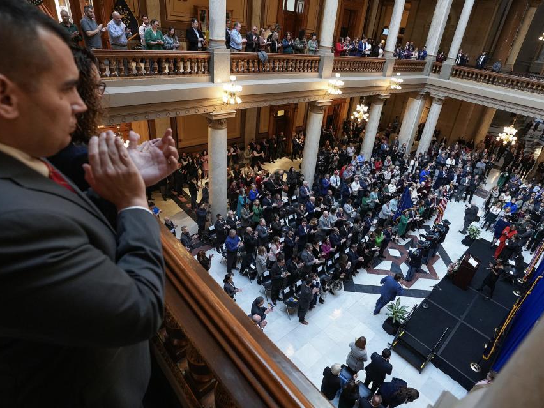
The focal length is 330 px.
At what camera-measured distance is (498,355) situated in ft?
23.0

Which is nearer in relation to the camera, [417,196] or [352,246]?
[352,246]

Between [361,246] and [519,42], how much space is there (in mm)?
19480

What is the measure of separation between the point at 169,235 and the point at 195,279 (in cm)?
44

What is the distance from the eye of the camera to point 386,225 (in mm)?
11813

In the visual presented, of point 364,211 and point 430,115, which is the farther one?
point 430,115

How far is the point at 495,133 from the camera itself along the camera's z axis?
83.4ft

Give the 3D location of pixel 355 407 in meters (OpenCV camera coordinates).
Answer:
(1.58, 3.88, 6.37)

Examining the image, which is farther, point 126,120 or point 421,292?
point 421,292

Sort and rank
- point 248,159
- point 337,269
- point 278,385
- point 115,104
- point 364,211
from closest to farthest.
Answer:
1. point 278,385
2. point 115,104
3. point 337,269
4. point 364,211
5. point 248,159

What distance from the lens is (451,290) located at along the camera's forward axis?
9.17 m

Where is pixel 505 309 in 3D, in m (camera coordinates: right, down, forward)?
(6.04, 2.74, 8.71)

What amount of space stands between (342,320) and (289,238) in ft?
8.09

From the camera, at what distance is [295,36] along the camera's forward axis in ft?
56.3

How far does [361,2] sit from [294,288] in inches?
729

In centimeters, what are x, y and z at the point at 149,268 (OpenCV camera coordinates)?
(-32, 17, 86)

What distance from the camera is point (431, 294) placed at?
29.1 ft

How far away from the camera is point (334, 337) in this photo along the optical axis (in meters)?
7.61

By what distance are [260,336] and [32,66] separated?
3.62ft

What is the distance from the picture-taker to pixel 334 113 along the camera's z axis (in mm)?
21220

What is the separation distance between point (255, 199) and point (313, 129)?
13.6ft

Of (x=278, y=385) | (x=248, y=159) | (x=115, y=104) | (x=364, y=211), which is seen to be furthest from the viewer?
(x=248, y=159)

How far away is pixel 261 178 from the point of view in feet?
38.7
